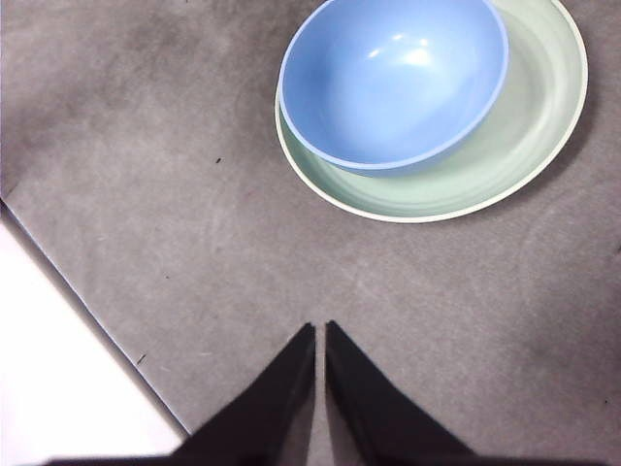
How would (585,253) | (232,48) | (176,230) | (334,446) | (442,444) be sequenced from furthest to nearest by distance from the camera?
(232,48) > (176,230) > (585,253) > (334,446) > (442,444)

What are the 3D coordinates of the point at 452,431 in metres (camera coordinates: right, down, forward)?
(0.074, 0.110, 0.242)

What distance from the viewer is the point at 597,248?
250mm

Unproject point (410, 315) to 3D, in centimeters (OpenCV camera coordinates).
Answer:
(5.7, 5.1, 26.9)

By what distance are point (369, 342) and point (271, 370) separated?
0.613 ft

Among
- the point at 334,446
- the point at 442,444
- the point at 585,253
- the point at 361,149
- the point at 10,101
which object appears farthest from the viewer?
the point at 10,101

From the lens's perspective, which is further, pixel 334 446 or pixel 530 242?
pixel 530 242

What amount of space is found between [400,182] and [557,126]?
0.097 metres

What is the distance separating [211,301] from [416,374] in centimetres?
14.8

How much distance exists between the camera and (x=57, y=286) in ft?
1.157

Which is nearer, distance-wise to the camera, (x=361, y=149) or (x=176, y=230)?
(x=361, y=149)

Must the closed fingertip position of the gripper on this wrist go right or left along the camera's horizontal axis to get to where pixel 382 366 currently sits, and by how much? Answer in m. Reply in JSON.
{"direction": "right", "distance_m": 0.038}

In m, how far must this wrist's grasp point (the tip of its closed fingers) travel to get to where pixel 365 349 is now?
0.156

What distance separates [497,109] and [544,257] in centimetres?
10.8

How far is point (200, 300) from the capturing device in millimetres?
313

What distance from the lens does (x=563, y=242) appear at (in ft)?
0.839

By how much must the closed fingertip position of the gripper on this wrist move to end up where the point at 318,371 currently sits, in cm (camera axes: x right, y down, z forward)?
(-0.1, 5.7, 14.9)

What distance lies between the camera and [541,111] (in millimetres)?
280

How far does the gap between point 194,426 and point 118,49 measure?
1.140ft

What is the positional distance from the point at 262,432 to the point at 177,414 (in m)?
0.251

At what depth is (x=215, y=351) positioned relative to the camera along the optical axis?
0.298 metres

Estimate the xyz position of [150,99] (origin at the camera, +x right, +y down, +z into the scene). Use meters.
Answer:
(-0.148, -0.117, 0.389)

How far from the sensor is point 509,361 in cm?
24.4

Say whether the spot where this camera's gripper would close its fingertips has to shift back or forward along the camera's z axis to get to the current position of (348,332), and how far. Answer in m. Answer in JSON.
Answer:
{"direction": "forward", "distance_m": 0.153}

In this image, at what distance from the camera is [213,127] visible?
35.9 cm

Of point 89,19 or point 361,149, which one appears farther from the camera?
point 89,19

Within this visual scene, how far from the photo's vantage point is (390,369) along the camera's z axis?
26.2cm
